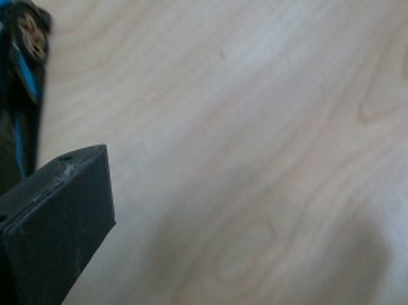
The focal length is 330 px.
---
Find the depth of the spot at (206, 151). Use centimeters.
12.6 centimetres
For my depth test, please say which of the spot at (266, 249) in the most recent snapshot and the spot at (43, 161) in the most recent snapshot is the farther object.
The spot at (43, 161) in the most recent snapshot
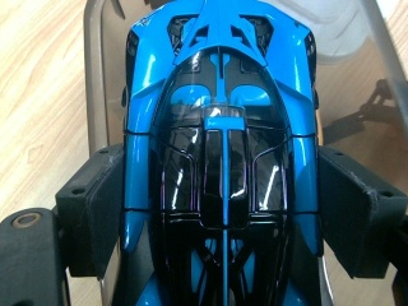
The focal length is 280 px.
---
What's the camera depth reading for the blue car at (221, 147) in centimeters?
8.0 centimetres
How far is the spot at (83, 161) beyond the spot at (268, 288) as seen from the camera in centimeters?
18.5 centimetres
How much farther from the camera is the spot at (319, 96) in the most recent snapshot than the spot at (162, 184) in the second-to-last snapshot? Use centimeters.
16.3 centimetres
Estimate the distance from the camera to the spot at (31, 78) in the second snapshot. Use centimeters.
28.1 centimetres
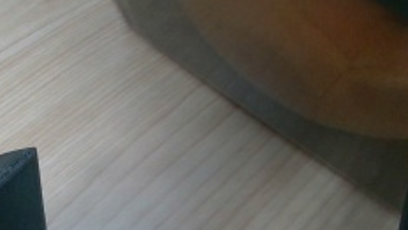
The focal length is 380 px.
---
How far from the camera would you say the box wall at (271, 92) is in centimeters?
14.1 centimetres
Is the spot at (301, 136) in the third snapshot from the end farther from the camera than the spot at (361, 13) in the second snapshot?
No
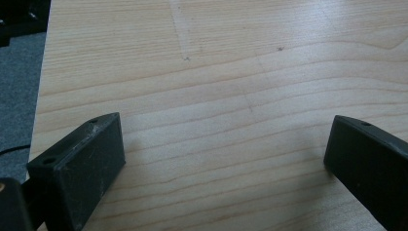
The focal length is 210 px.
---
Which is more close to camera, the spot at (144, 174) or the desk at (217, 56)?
The spot at (144, 174)
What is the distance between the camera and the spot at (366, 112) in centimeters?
10.8 centimetres
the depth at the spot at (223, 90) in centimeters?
11.4 centimetres
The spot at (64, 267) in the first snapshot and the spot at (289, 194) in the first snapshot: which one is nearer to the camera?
The spot at (64, 267) in the first snapshot
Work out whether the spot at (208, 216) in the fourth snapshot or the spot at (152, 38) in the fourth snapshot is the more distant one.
The spot at (152, 38) in the fourth snapshot
